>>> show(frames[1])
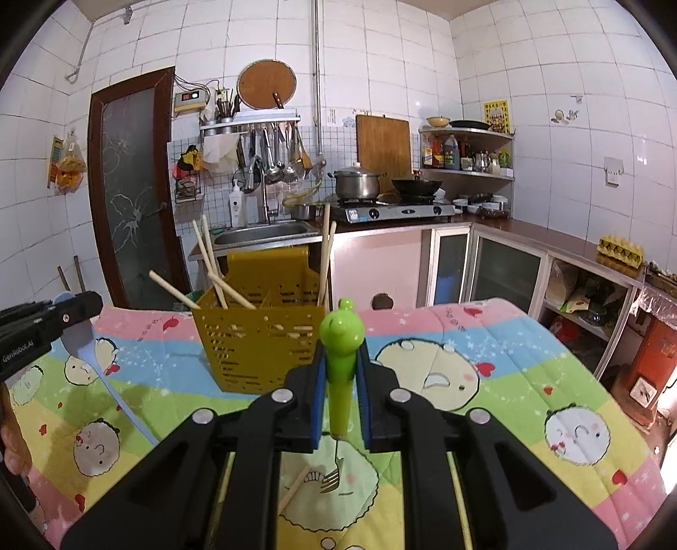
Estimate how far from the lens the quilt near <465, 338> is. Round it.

approximately 37 cm

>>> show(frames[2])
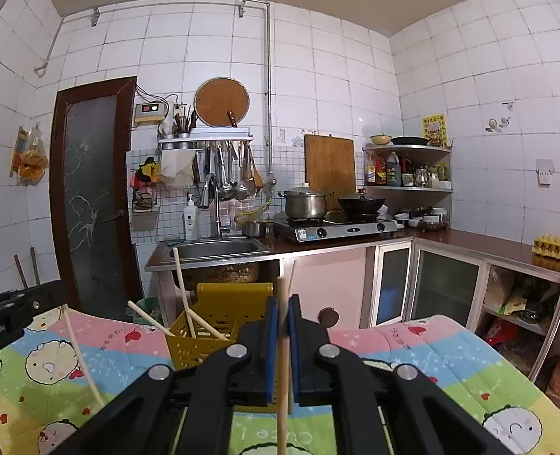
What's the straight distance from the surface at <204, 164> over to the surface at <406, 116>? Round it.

approximately 187 cm

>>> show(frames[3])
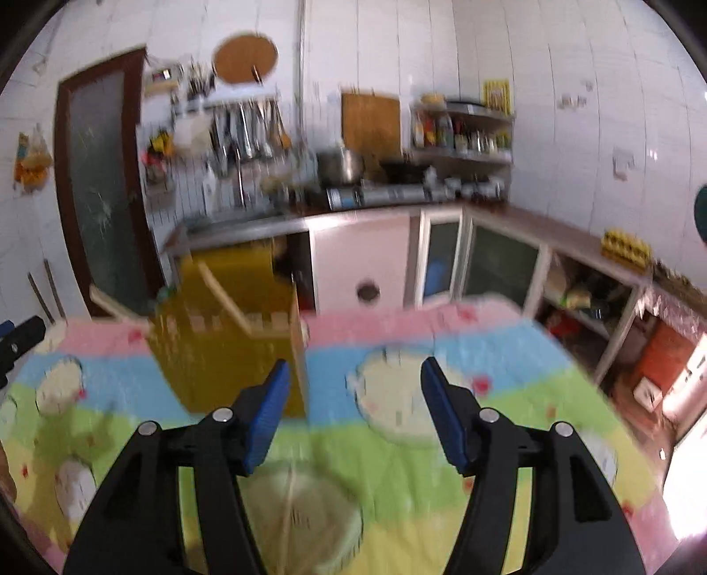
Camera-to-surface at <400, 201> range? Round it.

approximately 129 cm

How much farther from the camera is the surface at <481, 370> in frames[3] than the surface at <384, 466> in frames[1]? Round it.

12 cm

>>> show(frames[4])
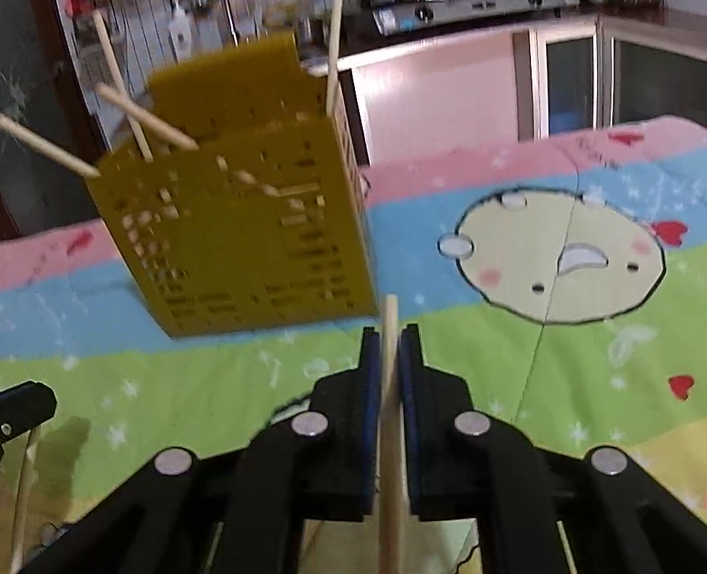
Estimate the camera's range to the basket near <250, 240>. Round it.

approximately 24 cm

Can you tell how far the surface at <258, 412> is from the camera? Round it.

approximately 23 cm

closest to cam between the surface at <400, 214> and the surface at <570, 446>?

the surface at <570, 446>

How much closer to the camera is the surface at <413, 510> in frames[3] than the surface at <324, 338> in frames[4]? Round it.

9 cm

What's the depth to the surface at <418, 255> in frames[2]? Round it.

approximately 143 cm

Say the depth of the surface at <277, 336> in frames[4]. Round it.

approximately 28 cm

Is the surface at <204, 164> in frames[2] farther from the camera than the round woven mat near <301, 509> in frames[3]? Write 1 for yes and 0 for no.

1

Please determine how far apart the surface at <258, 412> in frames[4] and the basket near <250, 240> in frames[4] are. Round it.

approximately 9 cm

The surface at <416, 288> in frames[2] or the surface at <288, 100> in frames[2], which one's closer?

the surface at <416, 288> in frames[2]

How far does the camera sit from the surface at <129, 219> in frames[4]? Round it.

approximately 23 cm

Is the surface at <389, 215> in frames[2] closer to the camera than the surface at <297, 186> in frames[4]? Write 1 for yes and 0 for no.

0

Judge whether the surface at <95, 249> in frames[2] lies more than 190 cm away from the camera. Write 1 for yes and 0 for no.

0

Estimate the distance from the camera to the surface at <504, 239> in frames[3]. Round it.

approximately 124 cm

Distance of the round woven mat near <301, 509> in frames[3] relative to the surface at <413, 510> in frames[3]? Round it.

approximately 10 cm

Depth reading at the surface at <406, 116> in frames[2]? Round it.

approximately 201 cm

